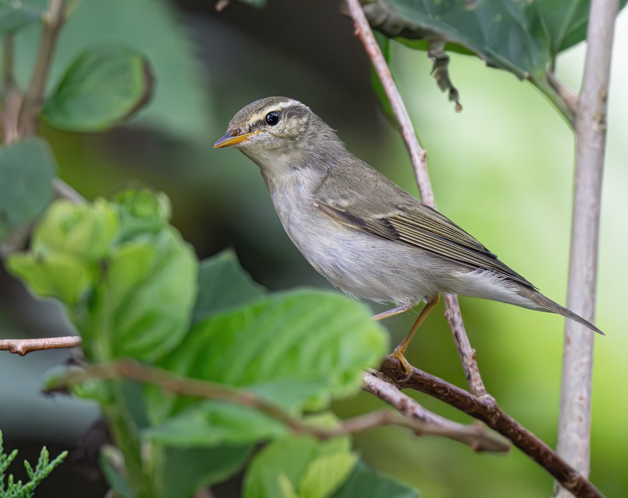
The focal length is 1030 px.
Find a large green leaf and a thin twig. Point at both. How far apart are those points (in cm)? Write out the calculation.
Large green leaf: pixel (280, 349), depth ≈ 25.8 cm
Thin twig: pixel (265, 406), depth ≈ 24.9 cm
Offset in the image plane ≈ 1.3 cm
Depth offset = 25.8 − 24.9 = 0.9 cm
Total distance = √(offset in the image plane² + depth offset²) = √(1.3² + 0.9²) = 1.6 cm
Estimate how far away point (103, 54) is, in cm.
31.8
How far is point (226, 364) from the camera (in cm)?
26.0
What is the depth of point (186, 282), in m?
0.258
